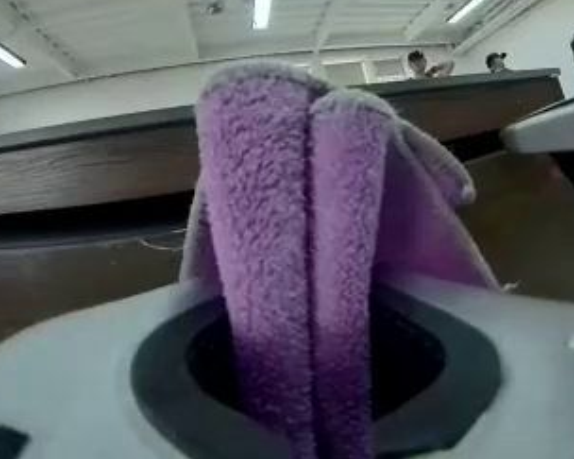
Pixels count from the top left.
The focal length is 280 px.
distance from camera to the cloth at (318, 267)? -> Approximately 0.08 metres.
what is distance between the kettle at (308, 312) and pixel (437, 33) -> There isn't a kettle in this view.
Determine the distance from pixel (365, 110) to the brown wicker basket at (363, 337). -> I can't find the brown wicker basket in this picture.
